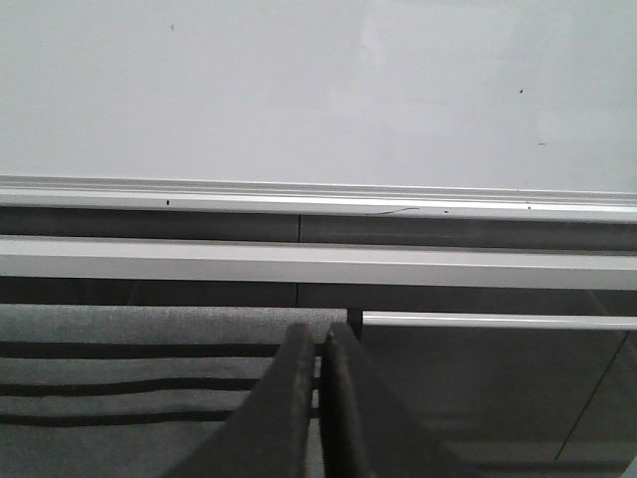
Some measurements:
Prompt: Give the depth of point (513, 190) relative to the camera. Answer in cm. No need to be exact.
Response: 29 centimeters

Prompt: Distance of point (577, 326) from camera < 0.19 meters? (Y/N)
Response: N

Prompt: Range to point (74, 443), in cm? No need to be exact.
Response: 42 centimeters

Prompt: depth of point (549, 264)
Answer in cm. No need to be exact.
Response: 32 centimeters

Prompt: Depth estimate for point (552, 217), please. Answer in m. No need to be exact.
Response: 0.29 meters

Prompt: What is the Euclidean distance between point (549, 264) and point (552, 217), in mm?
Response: 41 millimeters

